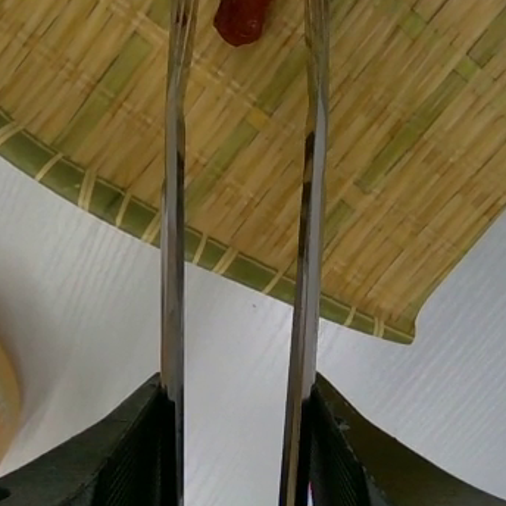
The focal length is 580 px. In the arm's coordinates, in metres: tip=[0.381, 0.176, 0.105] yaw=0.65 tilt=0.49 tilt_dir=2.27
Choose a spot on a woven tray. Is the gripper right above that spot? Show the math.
Woven tray: pixel (477, 52)
Spot straight below the gripper: (244, 268)
Error right in the image ≈ 0.073 m
Error up in the image ≈ 0.081 m
Image right, in the arm's axes = (cos(yaw), sin(yaw)) = (cos(0.65), sin(0.65)) = (0.796, 0.605)
Image up, in the arm's axes = (-sin(yaw), cos(yaw)) = (-0.605, 0.796)
Move = error right * image right + error up * image up = 0.073 * (0.796, 0.605) + 0.081 * (-0.605, 0.796) = (0.009, 0.109) m
Goal = tip + move = (0.381, 0.176) + (0.009, 0.109) = (0.390, 0.285) m
Length of the move = sqrt(0.009^2 + 0.109^2) = 0.109 m
Lined up (within 0.02 m)? 0.109 >= 0.02, so no
